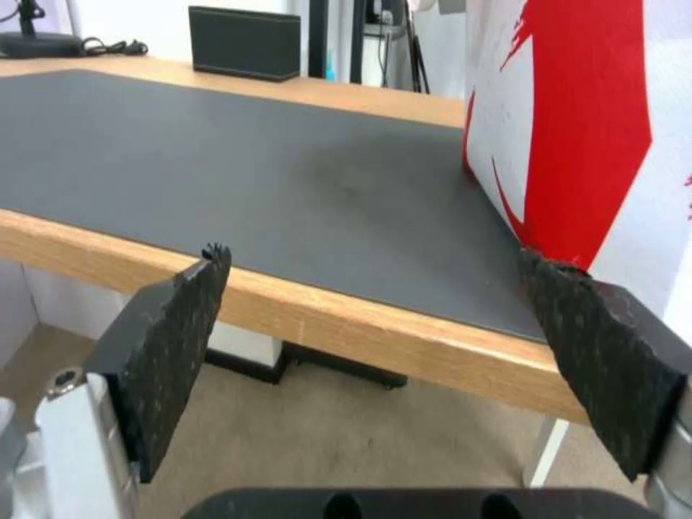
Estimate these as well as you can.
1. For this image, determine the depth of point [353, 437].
1.059 meters.
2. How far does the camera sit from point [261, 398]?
1.137 meters.
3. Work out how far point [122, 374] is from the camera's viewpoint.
0.072 meters.
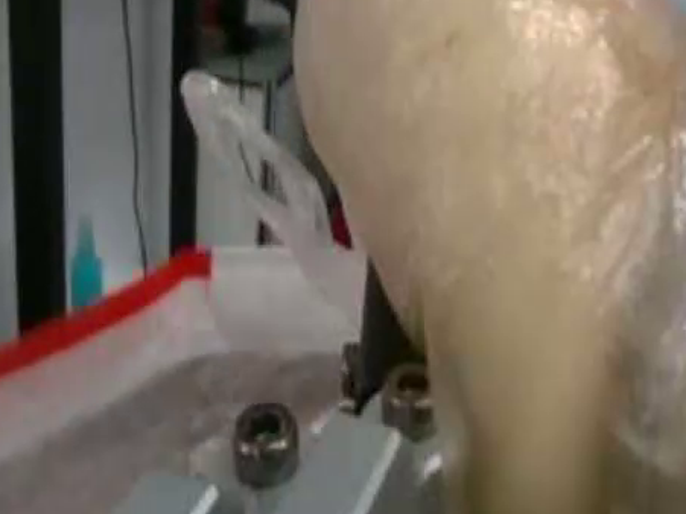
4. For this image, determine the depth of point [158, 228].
1.518 meters.
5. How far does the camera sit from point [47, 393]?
0.210 meters.
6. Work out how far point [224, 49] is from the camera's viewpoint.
1.905 meters.
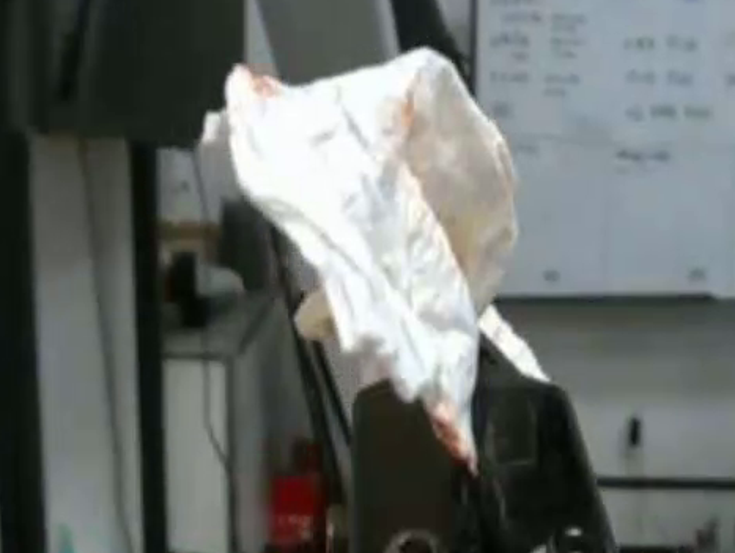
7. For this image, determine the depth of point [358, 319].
0.121 meters.
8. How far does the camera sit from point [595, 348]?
2.967 meters.
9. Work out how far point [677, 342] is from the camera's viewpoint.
2.971 meters.
